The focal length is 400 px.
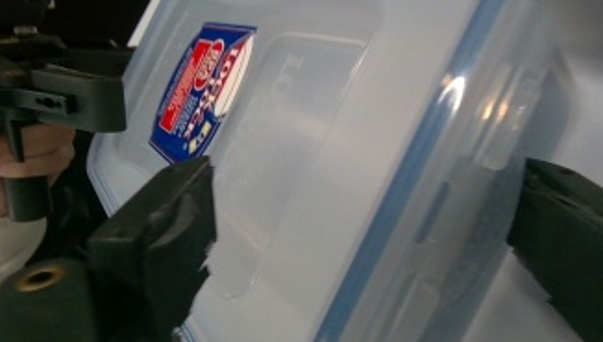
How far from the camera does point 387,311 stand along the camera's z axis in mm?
78

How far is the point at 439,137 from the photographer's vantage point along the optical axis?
0.236 ft

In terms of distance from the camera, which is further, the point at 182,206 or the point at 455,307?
the point at 455,307

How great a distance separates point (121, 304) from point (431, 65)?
0.071 meters

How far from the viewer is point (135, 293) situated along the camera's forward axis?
0.224 feet

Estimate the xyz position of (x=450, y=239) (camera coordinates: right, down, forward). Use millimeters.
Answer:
(30, 14, 79)

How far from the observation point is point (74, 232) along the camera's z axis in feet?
1.314

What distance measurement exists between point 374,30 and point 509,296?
0.086 m

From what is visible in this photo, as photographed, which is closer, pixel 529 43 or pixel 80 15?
pixel 529 43

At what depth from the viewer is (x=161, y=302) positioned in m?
0.072

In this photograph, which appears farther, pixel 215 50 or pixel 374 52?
pixel 215 50

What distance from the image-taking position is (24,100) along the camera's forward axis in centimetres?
18.0

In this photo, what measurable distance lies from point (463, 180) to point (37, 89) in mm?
182

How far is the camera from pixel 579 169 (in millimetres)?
110

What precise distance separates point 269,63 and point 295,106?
2.1 cm

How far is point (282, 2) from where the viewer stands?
0.396 feet

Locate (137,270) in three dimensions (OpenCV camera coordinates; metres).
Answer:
(-0.026, 0.016, 0.067)

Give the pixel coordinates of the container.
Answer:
(335, 122)
